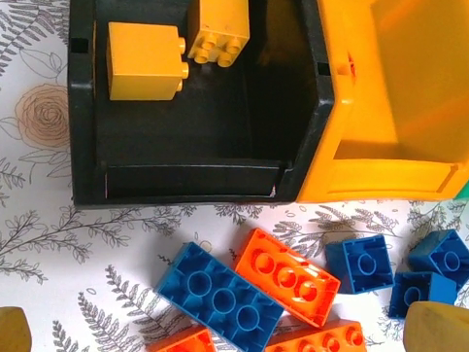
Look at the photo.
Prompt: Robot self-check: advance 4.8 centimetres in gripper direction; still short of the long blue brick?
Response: Yes

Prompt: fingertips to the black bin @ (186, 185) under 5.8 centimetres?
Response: No

